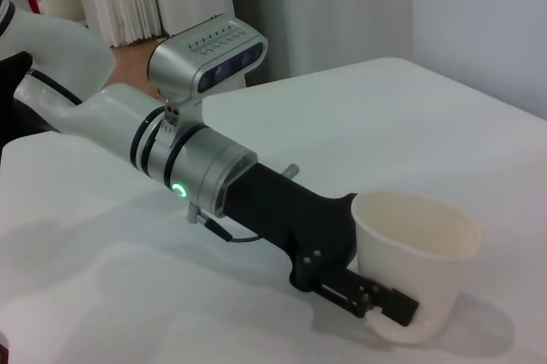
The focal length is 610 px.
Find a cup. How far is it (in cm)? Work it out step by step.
Position in the image: (416, 265)
Edge pixels: (413, 194), (428, 338)
Span in the image = sqrt((428 - 413)**2 + (338 - 194)**2) = 145 px
Real span ~ 10.0 cm
Distance from the camera = focal length * real span / span in the image = 610 * 10.0 / 145 = 42.1 cm
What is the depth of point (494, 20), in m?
0.817
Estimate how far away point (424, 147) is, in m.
0.697
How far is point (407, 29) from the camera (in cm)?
106.4
